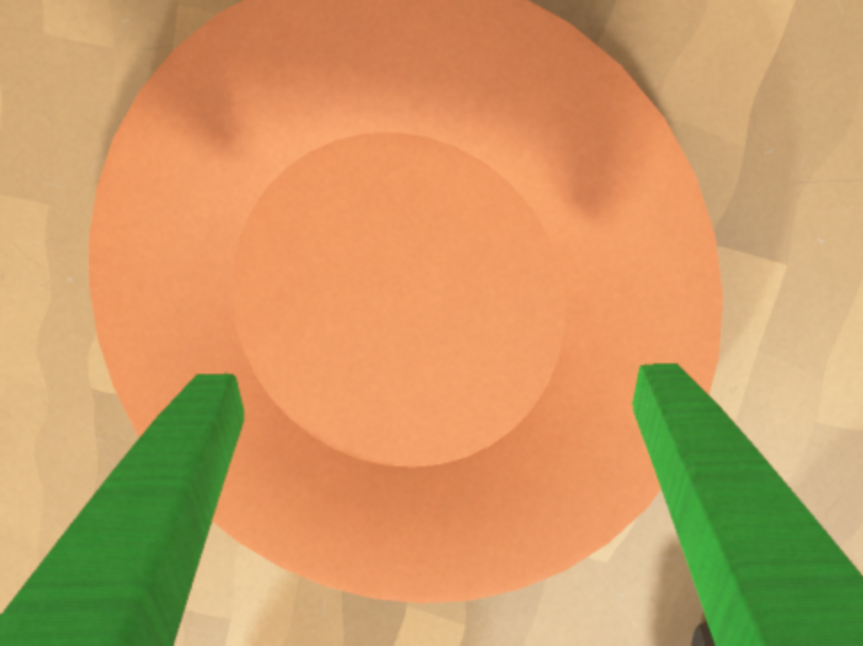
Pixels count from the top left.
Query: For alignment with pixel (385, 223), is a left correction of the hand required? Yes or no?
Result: Yes.
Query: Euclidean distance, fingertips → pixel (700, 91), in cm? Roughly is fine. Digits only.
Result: 9
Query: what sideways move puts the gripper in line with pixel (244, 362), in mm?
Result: left: 55
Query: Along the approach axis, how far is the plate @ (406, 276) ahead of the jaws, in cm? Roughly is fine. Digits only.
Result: 6
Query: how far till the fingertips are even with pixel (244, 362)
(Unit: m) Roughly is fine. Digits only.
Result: 0.06
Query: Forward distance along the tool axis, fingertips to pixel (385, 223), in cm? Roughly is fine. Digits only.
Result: 6
